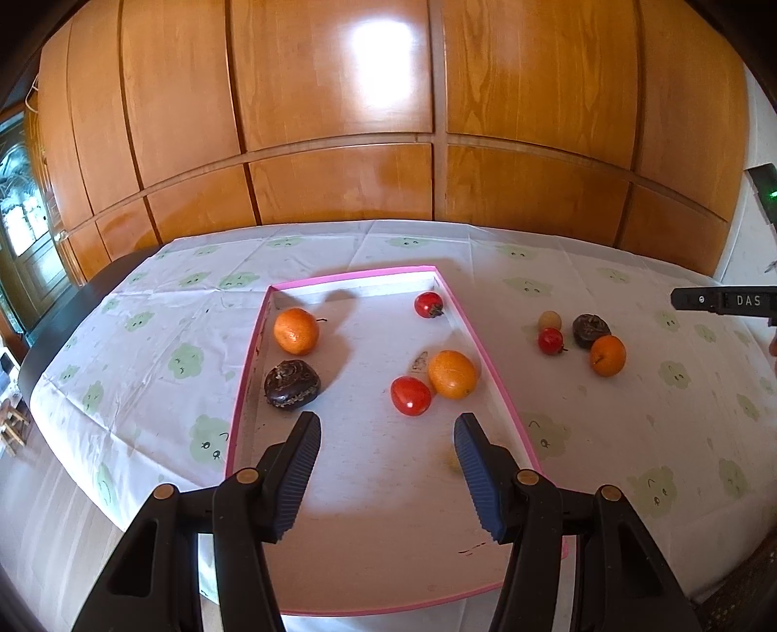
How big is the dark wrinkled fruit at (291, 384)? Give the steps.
True size ≈ 4.2 cm
Edges: (268, 402), (313, 369)
Size in pixels = √((313 - 268)² + (402 - 369)²) = 56 px
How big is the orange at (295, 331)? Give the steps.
True size ≈ 3.8 cm
Edges: (286, 351), (306, 311)
Size in pixels = √((306 - 286)² + (351 - 311)²) = 45 px
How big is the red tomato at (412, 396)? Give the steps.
True size ≈ 2.8 cm
Edges: (391, 396), (431, 396)
Size in pixels = 431 - 391 = 40 px
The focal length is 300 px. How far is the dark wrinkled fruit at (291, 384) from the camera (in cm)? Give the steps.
Depth = focal length · true size / size in pixels = 300 · 4.2 / 56 = 22.5 cm
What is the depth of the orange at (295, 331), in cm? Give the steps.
Depth = focal length · true size / size in pixels = 300 · 3.8 / 45 = 25.3 cm
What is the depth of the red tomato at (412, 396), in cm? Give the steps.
Depth = focal length · true size / size in pixels = 300 · 2.8 / 40 = 21.0 cm
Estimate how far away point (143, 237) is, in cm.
64.0
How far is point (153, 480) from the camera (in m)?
0.17
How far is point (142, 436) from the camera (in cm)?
19.9
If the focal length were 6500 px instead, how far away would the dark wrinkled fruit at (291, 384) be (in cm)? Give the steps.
Depth = focal length · true size / size in pixels = 6500 · 4.2 / 56 = 487.5 cm
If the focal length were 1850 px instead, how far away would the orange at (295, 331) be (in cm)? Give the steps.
Depth = focal length · true size / size in pixels = 1850 · 3.8 / 45 = 156.2 cm
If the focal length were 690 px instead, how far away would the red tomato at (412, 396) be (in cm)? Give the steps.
Depth = focal length · true size / size in pixels = 690 · 2.8 / 40 = 48.3 cm
